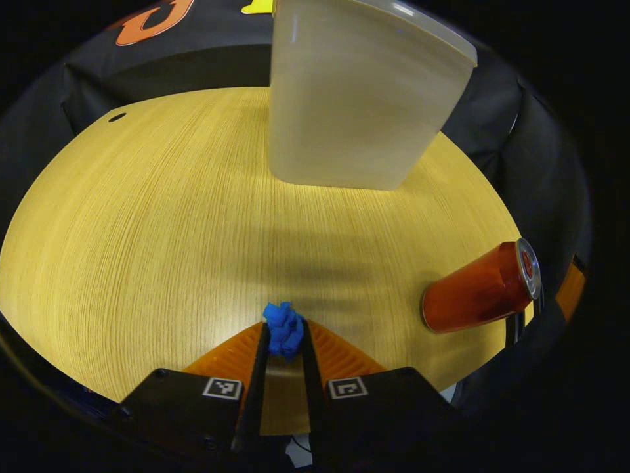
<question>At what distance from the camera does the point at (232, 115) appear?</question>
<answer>It's 301 mm away.</answer>
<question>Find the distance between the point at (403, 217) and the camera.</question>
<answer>Looks like 232 mm.</answer>
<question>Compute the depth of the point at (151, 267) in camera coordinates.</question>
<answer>Approximately 139 mm.</answer>
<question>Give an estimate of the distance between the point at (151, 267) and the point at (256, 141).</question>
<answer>Around 225 mm, point to point.</answer>
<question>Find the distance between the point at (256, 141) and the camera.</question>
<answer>The depth is 258 mm.</answer>
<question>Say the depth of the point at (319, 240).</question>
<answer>The camera is 190 mm from the point at (319, 240).</answer>
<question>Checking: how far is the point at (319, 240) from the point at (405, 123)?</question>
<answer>About 152 mm, straight-line.</answer>
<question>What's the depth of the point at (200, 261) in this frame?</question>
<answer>Approximately 154 mm.</answer>
